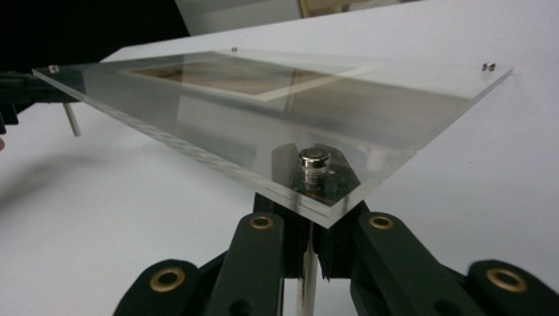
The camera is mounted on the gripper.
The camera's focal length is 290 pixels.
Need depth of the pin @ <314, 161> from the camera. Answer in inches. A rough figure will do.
Around 3 inches
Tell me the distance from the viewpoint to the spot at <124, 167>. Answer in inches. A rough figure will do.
Around 11 inches
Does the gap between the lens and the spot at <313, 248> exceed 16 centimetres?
No
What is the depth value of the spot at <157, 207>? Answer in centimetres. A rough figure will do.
Around 22 centimetres
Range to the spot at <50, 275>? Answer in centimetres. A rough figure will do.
Around 20 centimetres
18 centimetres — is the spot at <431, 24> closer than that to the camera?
No
